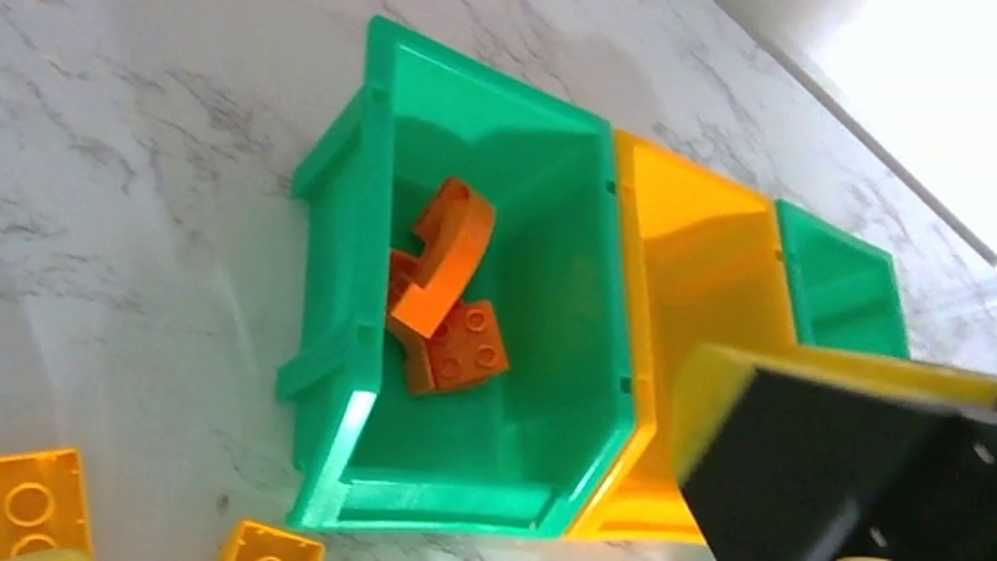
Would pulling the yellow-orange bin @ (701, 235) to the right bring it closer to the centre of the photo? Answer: no
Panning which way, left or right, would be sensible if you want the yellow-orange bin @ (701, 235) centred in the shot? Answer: right
